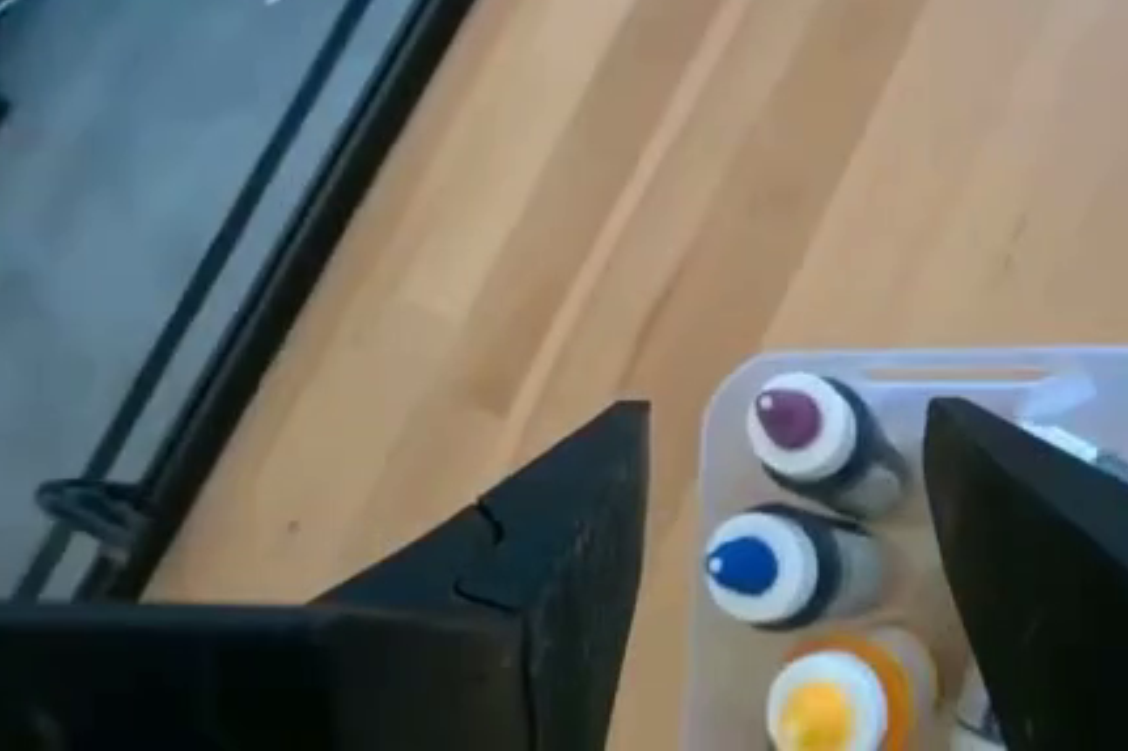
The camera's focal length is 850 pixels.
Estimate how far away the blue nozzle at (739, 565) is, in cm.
22.5
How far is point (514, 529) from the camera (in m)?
0.069
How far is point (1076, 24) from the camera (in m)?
0.334
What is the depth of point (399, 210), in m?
0.440
